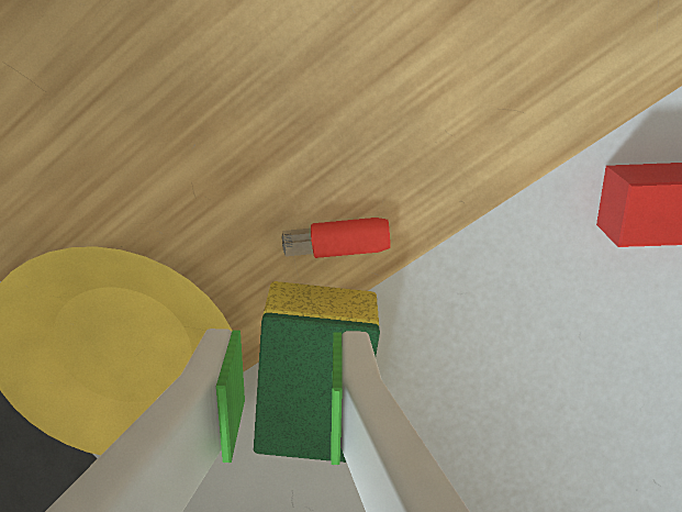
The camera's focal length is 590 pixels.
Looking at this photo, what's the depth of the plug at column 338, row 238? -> 0.293 m.
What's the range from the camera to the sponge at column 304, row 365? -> 0.295 m.
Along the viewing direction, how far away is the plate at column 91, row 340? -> 0.332 m.
